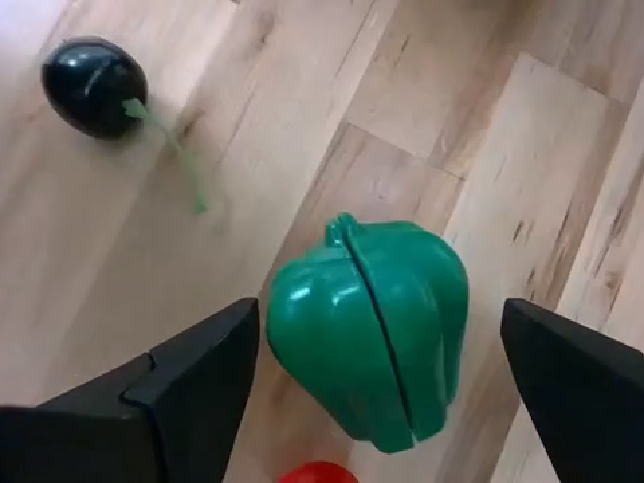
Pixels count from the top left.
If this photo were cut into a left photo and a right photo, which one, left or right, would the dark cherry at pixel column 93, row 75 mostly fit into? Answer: left
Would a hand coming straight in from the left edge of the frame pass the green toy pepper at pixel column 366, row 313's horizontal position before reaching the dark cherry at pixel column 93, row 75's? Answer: no
